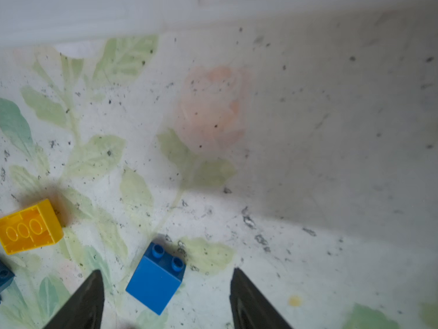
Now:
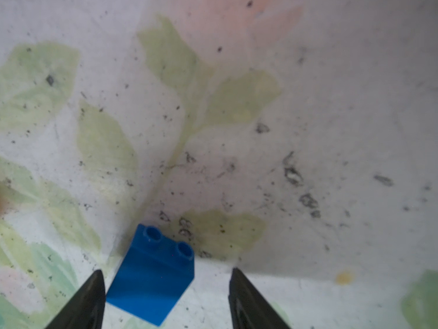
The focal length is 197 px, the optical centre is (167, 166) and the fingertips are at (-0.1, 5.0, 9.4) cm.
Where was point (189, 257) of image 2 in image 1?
[179, 269]
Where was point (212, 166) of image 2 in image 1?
[198, 210]
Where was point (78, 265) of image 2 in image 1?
[112, 264]
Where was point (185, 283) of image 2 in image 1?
[176, 286]
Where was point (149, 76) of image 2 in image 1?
[162, 156]
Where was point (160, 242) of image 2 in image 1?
[162, 255]
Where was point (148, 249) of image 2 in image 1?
[154, 259]
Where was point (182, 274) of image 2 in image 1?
[174, 279]
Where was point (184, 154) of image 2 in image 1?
[181, 200]
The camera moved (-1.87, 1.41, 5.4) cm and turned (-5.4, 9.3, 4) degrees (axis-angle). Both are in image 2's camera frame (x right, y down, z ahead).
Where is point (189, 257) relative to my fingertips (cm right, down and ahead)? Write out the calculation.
In image 1: (179, 269)
Lens distortion: small
Corrected for the turn = (179, 269) rotated by (5.4, -9.3, -4) degrees = (153, 247)
Disparity in x = 153 − 189 = -36 px
Pixels from centre = 153 − 167 = -14 px
Depth = (focal length × move right − pixels from centre × move ahead) / disparity = (197 × (-1.87) − (-14) × 5.4) / (-36) = (-368.39 − (-75.6)) / (-36) = -292.79 / (-36) = 8.1 cm
Right of the camera ≈ 0.9 cm
Down from the camera ≈ 3.5 cm
Offset = (right, down, depth) − fingertips = (0.9, 3.5, 8.1) − (-0.1, 5.0, 9.4) = (1.0, -1.5, -1.3) cm
Between the fingers? no
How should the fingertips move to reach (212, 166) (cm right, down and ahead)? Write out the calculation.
In image 1: (198, 210)
Lens distortion: small
Corrected for the turn = (198, 210) rotated by (5.4, -9.3, -4) degrees = (168, 189)
Disparity in x = 168 − 212 = -44 px
Pixels from centre = 168 − 167 = 1 px
Depth = (focal length × move right − pixels from centre × move ahead) / disparity = (197 × (-1.87) − 1 × 5.4) / (-44) = (-368.39 − 5.4) / (-44) = -373.79 / (-44) = 8.5 cm
Right of the camera = (x − centre x) × depth / focal length = (212 − 167) × 8.5 / 197 = 1.9 cm
Down from the camera = (y − centre y) × depth / focal length = (166 − 166) × 8.5 / 197 = 0.0 cm
Offset = (right, down, depth) − fingertips = (1.9, 0.0, 8.5) − (-0.1, 5.0, 9.4) = (2.0, -5.0, -0.9) cm
Between the fingers? no
